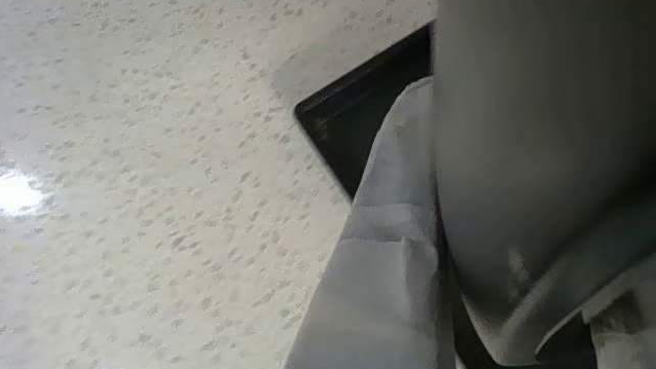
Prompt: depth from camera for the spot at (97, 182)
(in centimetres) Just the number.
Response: 30.8

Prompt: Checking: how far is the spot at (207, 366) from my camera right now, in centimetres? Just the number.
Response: 26.8

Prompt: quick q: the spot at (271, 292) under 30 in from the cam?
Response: Yes.

